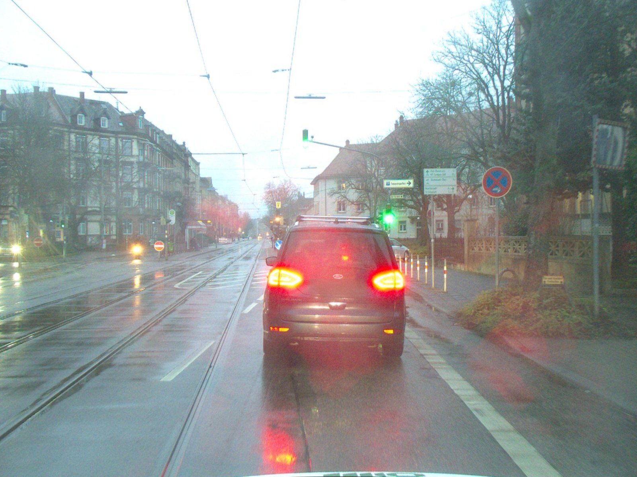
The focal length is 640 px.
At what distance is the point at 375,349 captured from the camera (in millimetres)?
7462

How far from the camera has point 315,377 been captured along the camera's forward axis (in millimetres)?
7456

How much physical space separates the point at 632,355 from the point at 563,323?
1.54 m

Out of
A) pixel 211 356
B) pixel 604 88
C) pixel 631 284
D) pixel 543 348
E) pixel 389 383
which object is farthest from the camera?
pixel 631 284

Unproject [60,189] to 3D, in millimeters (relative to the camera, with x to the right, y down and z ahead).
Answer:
(-21145, -3806, 53412)

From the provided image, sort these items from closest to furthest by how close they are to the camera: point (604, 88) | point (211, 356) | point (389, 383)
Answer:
point (389, 383), point (211, 356), point (604, 88)

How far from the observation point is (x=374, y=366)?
751 cm

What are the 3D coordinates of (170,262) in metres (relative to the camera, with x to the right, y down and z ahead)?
(-9.76, 1.50, 42.79)

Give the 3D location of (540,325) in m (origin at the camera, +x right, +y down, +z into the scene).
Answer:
(3.55, 1.33, 10.20)

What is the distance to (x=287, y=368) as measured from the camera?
7491mm

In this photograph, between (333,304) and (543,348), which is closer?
(333,304)

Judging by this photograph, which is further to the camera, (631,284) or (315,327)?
(631,284)

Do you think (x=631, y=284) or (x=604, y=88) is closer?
(x=604, y=88)

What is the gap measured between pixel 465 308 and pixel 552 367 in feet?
15.9

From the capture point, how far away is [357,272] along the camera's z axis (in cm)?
753

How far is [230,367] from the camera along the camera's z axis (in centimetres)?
744

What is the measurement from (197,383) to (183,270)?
36637 millimetres

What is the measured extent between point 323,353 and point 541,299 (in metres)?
4.86

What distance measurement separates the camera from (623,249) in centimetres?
1658

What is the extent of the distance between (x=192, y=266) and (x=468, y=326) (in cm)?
3293

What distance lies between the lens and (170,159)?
140ft

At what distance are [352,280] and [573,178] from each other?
974 cm

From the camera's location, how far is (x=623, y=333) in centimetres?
968
